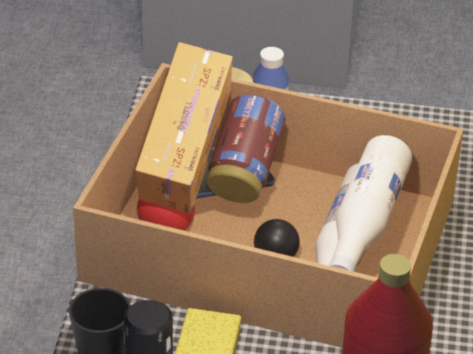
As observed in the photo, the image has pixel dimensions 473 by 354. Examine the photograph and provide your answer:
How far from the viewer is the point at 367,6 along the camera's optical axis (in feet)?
11.893

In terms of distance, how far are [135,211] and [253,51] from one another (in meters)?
1.299

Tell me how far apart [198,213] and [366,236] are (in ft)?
0.867

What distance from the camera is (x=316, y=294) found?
6.251ft

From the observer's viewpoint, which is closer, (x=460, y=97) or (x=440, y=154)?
(x=440, y=154)

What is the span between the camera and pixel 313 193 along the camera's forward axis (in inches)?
84.63

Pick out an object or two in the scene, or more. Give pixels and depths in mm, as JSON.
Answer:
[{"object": "box", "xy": [184, 127], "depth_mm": 1958}, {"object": "bottle", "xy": [370, 199], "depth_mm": 1969}]

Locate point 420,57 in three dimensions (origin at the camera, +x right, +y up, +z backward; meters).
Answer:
(0.385, 0.252, -3.488)

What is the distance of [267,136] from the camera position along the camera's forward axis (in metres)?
2.035

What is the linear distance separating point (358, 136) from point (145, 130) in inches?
10.71

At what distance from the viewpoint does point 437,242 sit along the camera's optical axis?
6.792 feet

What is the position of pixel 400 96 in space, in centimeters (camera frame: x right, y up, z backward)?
(33.3, 16.5, -338.6)

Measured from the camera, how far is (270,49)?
2.195 metres

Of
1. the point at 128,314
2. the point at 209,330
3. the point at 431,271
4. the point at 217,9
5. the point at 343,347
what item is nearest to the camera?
the point at 343,347

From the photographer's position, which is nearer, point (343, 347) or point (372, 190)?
point (343, 347)

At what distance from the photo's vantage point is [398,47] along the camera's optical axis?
3.512 metres

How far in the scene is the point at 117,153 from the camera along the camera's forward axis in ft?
6.692

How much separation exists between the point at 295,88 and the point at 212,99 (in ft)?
4.707
